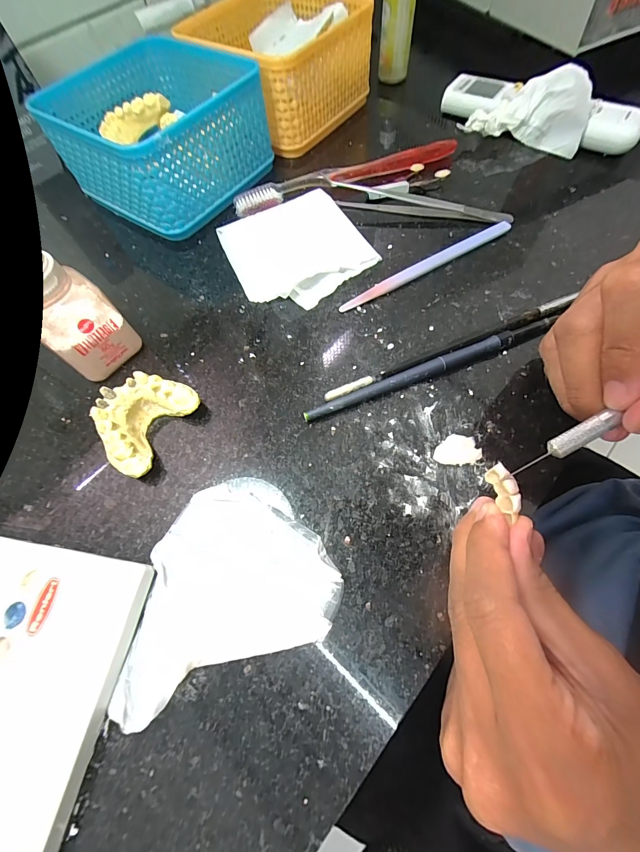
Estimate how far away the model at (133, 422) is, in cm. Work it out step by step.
Opposite edges: (183, 383), (116, 470)
True span parallel to the image plane ≈ 6.0 cm
Span in the image = √((183 − 116)² + (470 − 383)²) = 110 px
Focal length ≈ 340 px
Distance from the camera = focal length × true span ÷ span in the image = 340 × 6.0 ÷ 110 = 18.5 cm
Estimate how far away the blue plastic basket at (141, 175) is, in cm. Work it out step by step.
Opposite edges: (80, 188), (259, 66)
True span parallel to the image plane ≈ 17.0 cm
Span in the image = √((259 − 80)² + (188 − 66)²) = 217 px
Distance from the camera = focal length × true span ÷ span in the image = 340 × 17.0 ÷ 217 = 26.6 cm
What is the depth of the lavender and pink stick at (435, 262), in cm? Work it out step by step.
Opposite edges: (339, 310), (511, 223)
True span parallel to the image plane ≈ 13.3 cm
Span in the image = √((511 − 339)² + (310 − 223)²) = 193 px
Distance from the camera = focal length × true span ÷ span in the image = 340 × 13.3 ÷ 193 = 23.4 cm
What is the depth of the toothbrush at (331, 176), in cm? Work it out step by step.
Opposite edges: (233, 205), (456, 148)
True span parallel to the image plane ≈ 18.4 cm
Span in the image = √((456 − 233)² + (205 − 148)²) = 230 px
Distance from the camera = focal length × true span ÷ span in the image = 340 × 18.4 ÷ 230 = 27.2 cm
